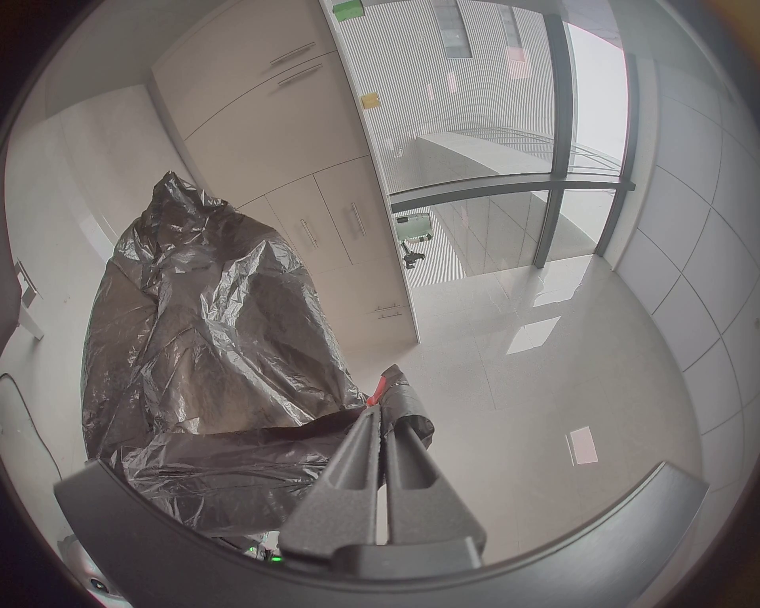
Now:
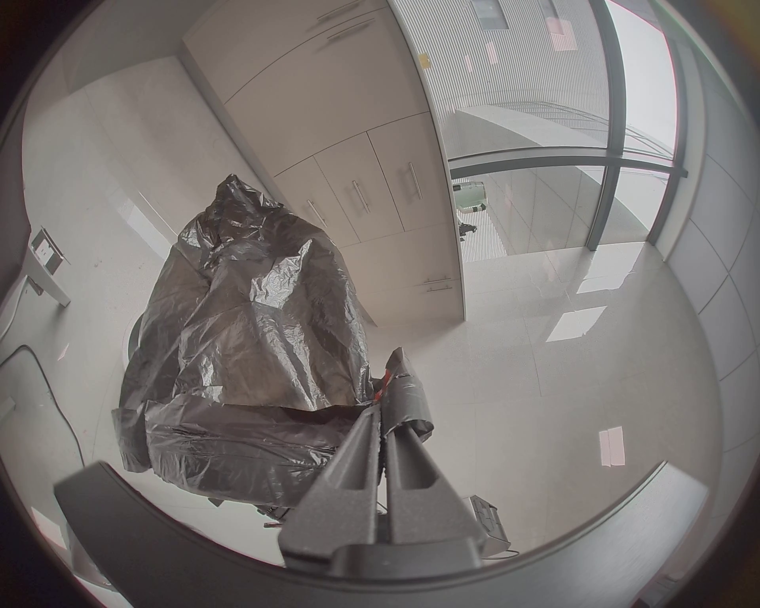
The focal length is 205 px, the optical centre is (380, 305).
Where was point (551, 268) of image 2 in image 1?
[500, 287]
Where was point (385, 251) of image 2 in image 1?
[336, 282]
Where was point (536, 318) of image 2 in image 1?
[487, 336]
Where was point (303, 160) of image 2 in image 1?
[255, 199]
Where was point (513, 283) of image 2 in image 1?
[464, 304]
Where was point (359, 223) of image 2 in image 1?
[309, 257]
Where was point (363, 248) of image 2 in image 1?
[315, 280]
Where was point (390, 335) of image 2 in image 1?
[348, 360]
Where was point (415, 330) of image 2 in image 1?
[372, 354]
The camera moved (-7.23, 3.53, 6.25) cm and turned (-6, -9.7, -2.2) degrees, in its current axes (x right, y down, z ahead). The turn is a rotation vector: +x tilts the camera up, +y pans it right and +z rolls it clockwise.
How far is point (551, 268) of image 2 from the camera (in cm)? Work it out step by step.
Same point in image 1: (500, 287)
Lens distortion: too large to triangulate
Depth ≈ 135.4 cm
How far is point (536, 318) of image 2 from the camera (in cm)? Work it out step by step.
Same point in image 1: (487, 336)
Lens distortion: too large to triangulate
Depth ≈ 118.7 cm
